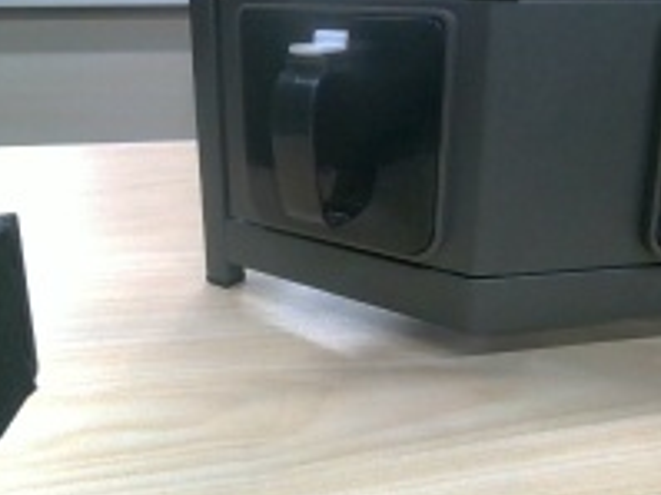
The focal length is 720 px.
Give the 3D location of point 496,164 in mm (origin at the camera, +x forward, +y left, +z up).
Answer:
(214, -49, 25)

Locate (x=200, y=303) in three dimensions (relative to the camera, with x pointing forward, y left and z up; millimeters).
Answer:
(293, 53, -22)

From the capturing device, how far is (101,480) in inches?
7.63

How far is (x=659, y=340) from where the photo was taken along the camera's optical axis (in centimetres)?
27.3

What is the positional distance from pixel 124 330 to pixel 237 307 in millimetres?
45

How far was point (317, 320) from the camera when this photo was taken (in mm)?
282

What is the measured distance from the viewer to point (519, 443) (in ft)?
0.690

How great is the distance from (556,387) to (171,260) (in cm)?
18.1

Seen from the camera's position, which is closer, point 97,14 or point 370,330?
point 370,330

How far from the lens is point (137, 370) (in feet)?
0.802

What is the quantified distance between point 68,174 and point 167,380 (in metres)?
0.277

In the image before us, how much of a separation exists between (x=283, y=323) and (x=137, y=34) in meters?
1.359

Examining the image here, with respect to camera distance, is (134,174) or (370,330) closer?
(370,330)

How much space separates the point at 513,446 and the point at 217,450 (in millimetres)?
83

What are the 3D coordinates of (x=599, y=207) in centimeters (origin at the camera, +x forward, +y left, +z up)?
(23.1, -8.5, 1.3)

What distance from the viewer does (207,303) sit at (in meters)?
0.293

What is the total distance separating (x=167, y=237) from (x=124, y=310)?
0.291ft

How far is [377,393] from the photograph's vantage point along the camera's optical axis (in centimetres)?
23.4

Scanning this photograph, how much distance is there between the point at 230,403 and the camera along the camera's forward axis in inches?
8.96

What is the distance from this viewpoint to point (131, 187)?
17.72 inches

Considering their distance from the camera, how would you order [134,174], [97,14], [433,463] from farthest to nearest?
[97,14], [134,174], [433,463]

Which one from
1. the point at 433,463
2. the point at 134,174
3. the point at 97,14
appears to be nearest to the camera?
the point at 433,463
